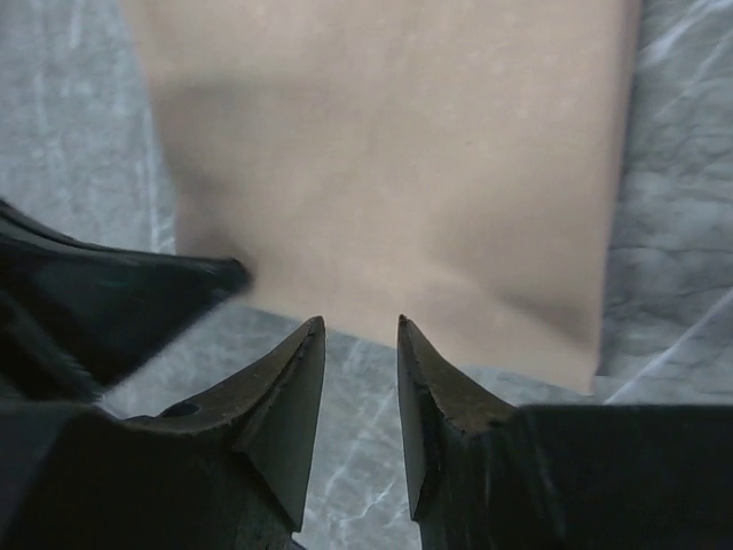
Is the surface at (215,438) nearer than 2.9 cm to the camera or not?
no
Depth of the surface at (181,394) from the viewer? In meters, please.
I'd say 0.390 m.
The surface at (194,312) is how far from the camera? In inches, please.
8.5 in or so.
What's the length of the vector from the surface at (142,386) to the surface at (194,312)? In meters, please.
0.274 m
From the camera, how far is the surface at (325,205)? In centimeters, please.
21.6 cm from the camera.
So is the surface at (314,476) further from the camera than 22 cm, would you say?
yes
